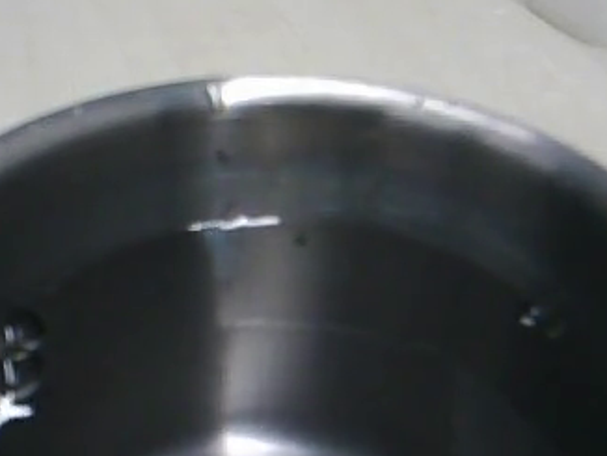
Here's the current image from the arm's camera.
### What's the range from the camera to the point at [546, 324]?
12.0 cm from the camera.

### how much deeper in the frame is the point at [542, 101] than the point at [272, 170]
Roughly 13.4 cm farther from the camera.

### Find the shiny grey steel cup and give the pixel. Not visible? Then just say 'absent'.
[252, 360]

